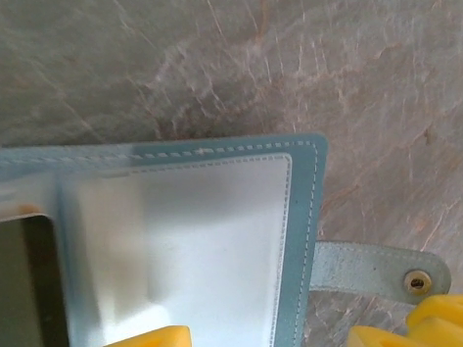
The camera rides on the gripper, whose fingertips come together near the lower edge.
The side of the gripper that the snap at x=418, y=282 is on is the right.
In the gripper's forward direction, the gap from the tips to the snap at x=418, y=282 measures 5 centimetres.
